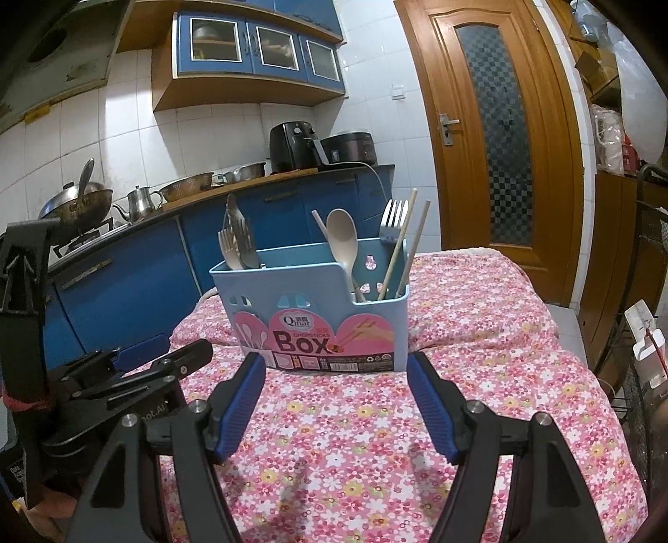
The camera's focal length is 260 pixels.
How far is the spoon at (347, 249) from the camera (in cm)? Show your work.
Physical size ≈ 2.5 cm
Edge pixels: (331, 251), (357, 248)
Size in the image = √((357 − 331)² + (251 − 248)²) = 26 px
Depth = focal length × physical size / size in the image = 260 × 2.5 / 26 = 25.0 cm
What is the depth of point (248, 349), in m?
0.267
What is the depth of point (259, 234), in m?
0.785
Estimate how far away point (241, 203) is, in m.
0.712
